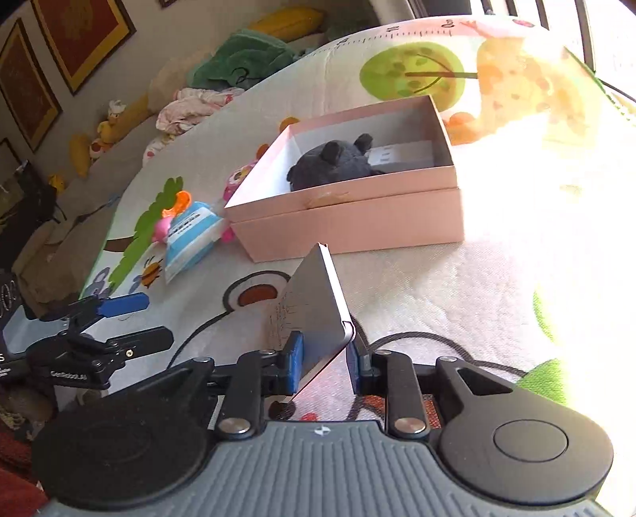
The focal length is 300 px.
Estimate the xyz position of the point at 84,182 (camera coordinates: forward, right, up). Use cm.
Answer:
(140.3, -154.2, 55.9)

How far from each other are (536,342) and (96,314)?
0.365m

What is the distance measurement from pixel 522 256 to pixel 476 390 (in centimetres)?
16.7

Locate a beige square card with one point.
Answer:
[314, 302]

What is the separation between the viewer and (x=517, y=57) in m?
0.301

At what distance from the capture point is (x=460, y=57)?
338 millimetres

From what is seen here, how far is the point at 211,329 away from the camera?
25.6 cm

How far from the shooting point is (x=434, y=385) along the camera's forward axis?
0.083 m

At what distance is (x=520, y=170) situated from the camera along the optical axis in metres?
0.267

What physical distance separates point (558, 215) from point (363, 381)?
251mm

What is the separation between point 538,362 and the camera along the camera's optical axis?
0.445ft

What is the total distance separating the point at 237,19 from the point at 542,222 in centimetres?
140.1

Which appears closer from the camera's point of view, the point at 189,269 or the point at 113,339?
the point at 113,339

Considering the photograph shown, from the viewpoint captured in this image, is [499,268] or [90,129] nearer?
[499,268]

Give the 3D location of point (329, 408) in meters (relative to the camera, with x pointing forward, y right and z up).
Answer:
(0.170, 0.004, -0.087)

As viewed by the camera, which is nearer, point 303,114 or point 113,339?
point 113,339

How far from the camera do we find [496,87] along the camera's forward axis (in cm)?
32.5

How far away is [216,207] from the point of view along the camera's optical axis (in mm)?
443
